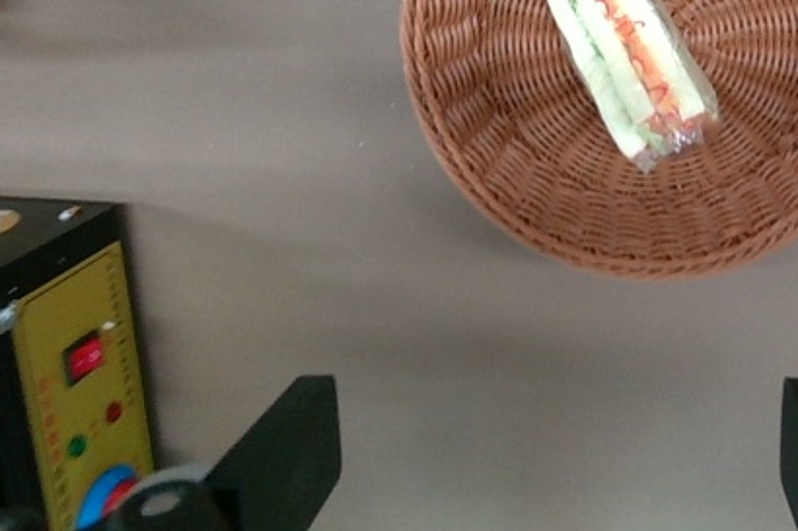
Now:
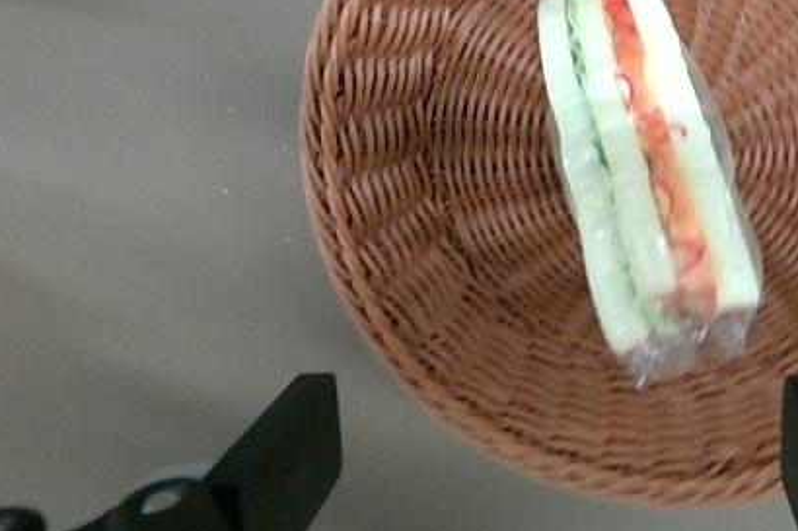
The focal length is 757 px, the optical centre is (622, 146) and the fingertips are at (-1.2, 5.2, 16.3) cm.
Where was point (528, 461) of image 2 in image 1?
[603, 265]
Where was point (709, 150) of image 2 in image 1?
[660, 30]
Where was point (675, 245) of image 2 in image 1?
[650, 90]
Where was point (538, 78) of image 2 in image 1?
[548, 16]
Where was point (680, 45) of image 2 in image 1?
out of view
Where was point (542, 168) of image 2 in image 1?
[566, 75]
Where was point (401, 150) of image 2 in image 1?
[472, 85]
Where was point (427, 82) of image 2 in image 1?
[477, 36]
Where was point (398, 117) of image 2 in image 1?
[464, 64]
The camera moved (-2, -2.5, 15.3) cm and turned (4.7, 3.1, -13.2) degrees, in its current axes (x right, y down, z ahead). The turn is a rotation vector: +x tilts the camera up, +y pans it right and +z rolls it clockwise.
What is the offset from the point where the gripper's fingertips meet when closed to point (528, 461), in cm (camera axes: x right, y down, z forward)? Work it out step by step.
Same point in image 1: (603, 265)
Lens distortion: small
Corrected for the turn = (603, 265) rotated by (-4.7, -3.1, 13.2) degrees = (527, 317)
Disparity in y = 317 - 461 = -144 px
Pixels from centre = 317 - 146 = 171 px
Depth = (focal length * move down - pixels from centre * move ahead) / disparity = (757 * (-2.5) - 171 * 15.3) / (-144) = (-1892.5 - 2616.3) / (-144) = -4508.8 / (-144) = 31.3 cm
Right of the camera = (x - centre x) * depth / focal length = (528 - 622) * 31.3 / 757 = -3.9 cm
Down from the camera = (y - centre y) * depth / focal length = (461 - 146) * 31.3 / 757 = 13.0 cm
Offset = (right, down, depth) - fingertips = (-3.9, 13.0, 31.3) - (-1.2, 5.2, 16.3) = (-2.7, 7.8, 15.0) cm
Between the fingers? no
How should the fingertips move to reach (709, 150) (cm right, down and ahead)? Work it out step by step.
Same point in image 1: (660, 30)
Lens distortion: small
Corrected for the turn = (660, 30) rotated by (-4.7, -3.1, 13.2) degrees = (637, 99)
Disparity in x = 637 - 709 = -72 px
Pixels from centre = 637 - 622 = 15 px
Depth = (focal length * move right - pixels from centre * move ahead) / disparity = (757 * (-2) - 15 * 15.3) / (-72) = (-1514 - 229.5) / (-72) = -1743.5 / (-72) = 24.2 cm
Right of the camera = (x - centre x) * depth / focal length = (709 - 622) * 24.2 / 757 = 2.8 cm
Down from the camera = (y - centre y) * depth / focal length = (150 - 146) * 24.2 / 757 = 0.1 cm
Offset = (right, down, depth) - fingertips = (2.8, 0.1, 24.2) - (-1.2, 5.2, 16.3) = (4.0, -5.1, 7.9) cm
Between the fingers? no
